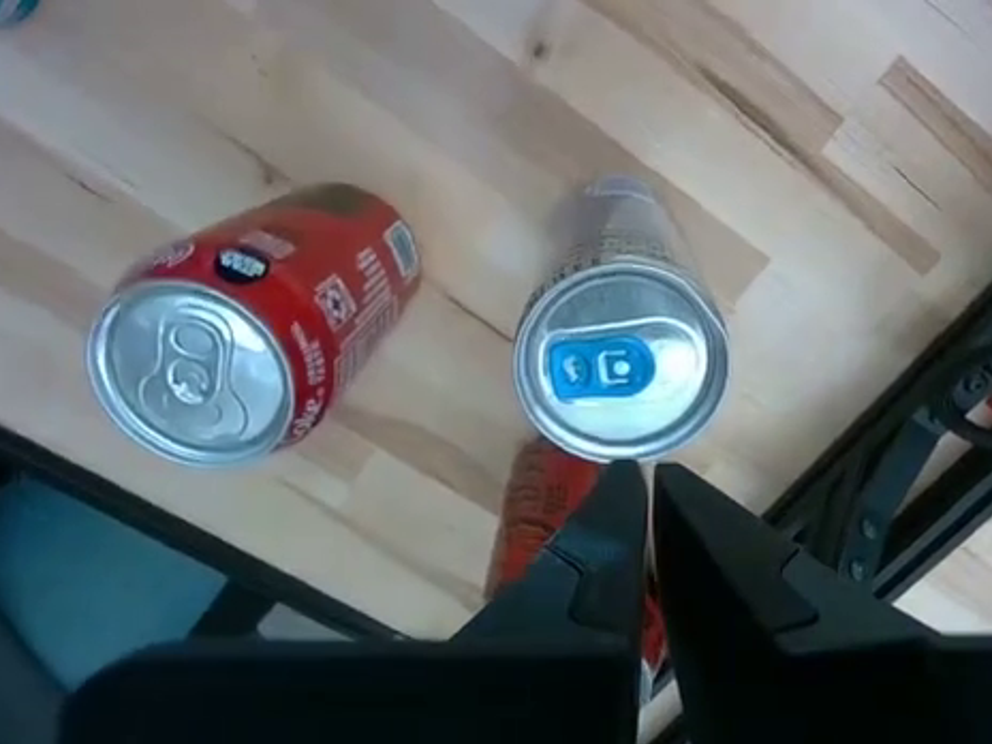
Query: 8.5 inches forward along the gripper axis — would that still leave it short of the slim can located at column 552, row 477?
Result: Nope
Query: In which direction and by how much should the end effector translate sideways to align with the slim can located at column 552, row 477? Reply in plain English.
Result: Seen from the wrist camera, the slim can located at column 552, row 477 is offset from the fingertips by 1.1 inches left.
